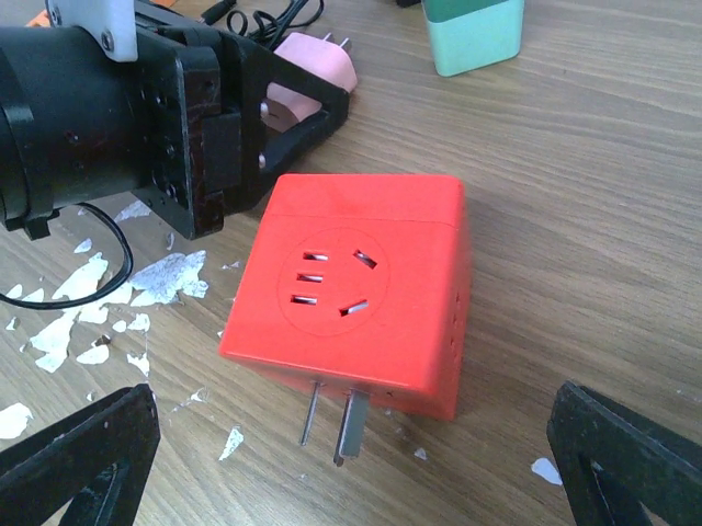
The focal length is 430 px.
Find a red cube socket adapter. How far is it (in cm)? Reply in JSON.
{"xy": [357, 290], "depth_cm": 10.9}
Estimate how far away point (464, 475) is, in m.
0.137
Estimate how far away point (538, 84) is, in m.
0.194
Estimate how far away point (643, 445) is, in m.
0.068
